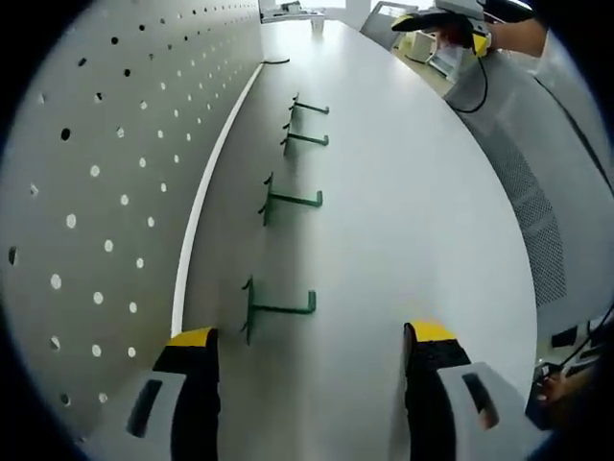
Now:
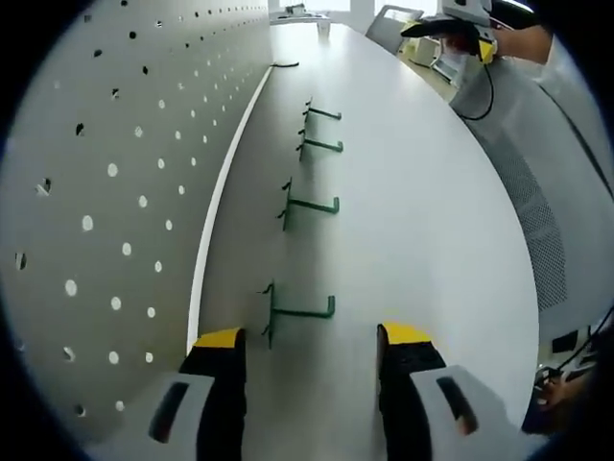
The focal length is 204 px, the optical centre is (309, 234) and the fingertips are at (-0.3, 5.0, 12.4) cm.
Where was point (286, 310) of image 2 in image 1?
[265, 306]
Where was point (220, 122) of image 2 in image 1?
[205, 120]
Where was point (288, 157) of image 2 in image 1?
[273, 153]
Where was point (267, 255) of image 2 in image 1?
[247, 251]
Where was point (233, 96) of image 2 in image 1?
[219, 94]
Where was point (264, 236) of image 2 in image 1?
[245, 232]
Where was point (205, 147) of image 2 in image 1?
[189, 145]
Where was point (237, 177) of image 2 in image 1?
[223, 174]
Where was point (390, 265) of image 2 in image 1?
[377, 259]
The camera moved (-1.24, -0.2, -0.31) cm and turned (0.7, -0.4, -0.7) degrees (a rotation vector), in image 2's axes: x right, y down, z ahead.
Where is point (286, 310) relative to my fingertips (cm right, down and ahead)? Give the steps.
Same point in image 1: (265, 306)
Lens distortion: small
With the camera's turn undone = (265, 306) rotated by (-0.7, 0.4, 0.7) degrees = (265, 308)
Shift in x = 265 − 286 = -21 px
Pixels from centre = 265 − 309 = -44 px
Depth = (focal length × move right − pixels from centre × move ahead) ÷ shift = (204 × (-1.24) − (-44) × (-0.31)) ÷ (-21) = (-252.96 − 13.64) ÷ (-21) = -266.6 ÷ (-21) = 12.7 cm
Right of the camera ≈ -1.6 cm
Down from the camera ≈ 5.0 cm
From the fingertips = (right, down, depth) − fingertips = (-1.6, 5.0, 12.7) − (-0.3, 5.0, 12.4) = (-1.3, 0.0, 0.3) cm
Would closing now pinch that exact spot? yes
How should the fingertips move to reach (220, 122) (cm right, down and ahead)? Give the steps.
Same point in image 1: (205, 120)
Lens distortion: too large to triangulate
Depth ≈ 15.4 cm
Right of the camera ≈ -8.3 cm
Down from the camera ≈ -10.4 cm
From the fingertips = (right, down, depth) − fingertips = (-8.3, -10.4, 15.4) − (-0.3, 5.0, 12.4) = (-8.0, -15.4, 3.0) cm
Would closing now pinch that exact spot? no
